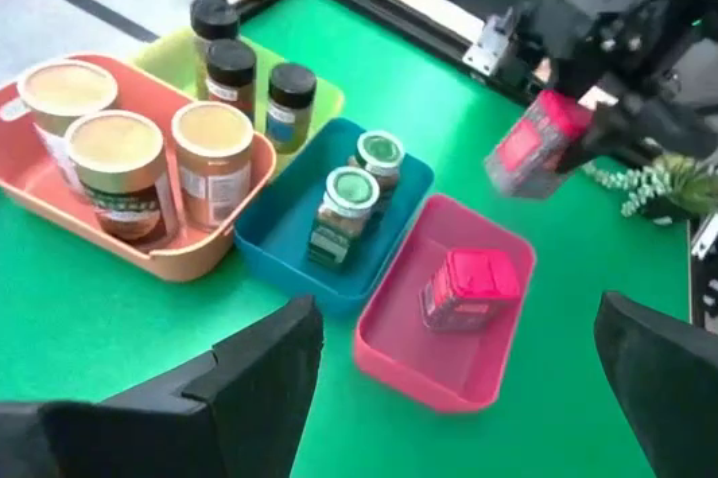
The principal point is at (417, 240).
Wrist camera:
(1) Output the position of the jar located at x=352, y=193 minus the position of the fingertips, along camera axes x right, y down, z forward, in inches.
Solution: (-2.5, -2.3, 9.9)
